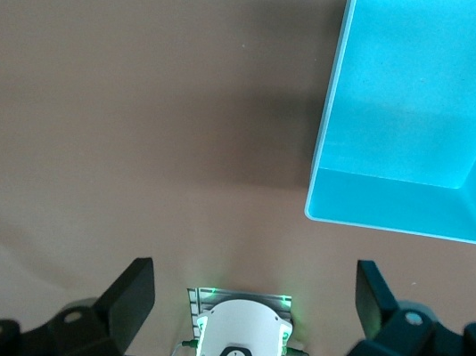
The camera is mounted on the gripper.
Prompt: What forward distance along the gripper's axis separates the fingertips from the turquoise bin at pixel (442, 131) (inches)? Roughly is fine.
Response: 12

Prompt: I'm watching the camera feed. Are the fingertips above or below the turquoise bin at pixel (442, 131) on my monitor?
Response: Below.

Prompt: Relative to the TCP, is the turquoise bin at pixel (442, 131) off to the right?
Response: Yes.

